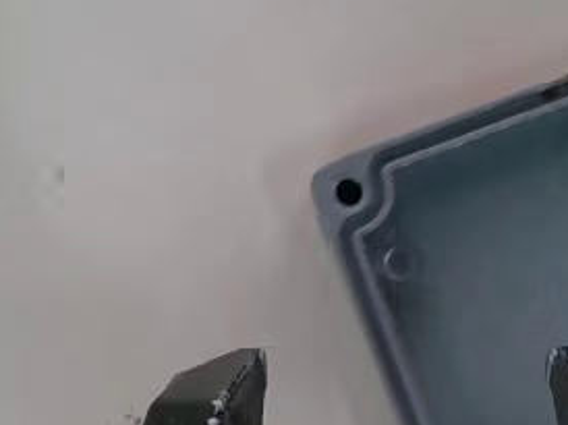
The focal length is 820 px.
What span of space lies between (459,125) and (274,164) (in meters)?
0.034

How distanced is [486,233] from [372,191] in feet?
0.081

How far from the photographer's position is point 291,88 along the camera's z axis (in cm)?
14.5

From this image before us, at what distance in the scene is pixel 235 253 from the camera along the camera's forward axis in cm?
14.4

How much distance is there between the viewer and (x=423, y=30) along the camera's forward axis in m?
0.143

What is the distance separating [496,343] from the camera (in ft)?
0.449

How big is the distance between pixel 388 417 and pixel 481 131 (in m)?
0.051

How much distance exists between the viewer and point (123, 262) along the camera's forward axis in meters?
0.147

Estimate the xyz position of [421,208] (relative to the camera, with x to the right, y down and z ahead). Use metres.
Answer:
(0.023, -0.001, 0.138)

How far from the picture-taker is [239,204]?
5.70 inches

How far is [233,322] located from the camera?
0.469 ft

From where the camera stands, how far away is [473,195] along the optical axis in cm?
13.8

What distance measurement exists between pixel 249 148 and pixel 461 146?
0.124 ft

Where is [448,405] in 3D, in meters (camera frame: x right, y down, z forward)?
(0.028, 0.033, 0.136)

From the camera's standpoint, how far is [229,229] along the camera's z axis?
14.5 cm

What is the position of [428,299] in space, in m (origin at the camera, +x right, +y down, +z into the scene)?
(0.025, 0.015, 0.138)

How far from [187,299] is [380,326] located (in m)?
0.036
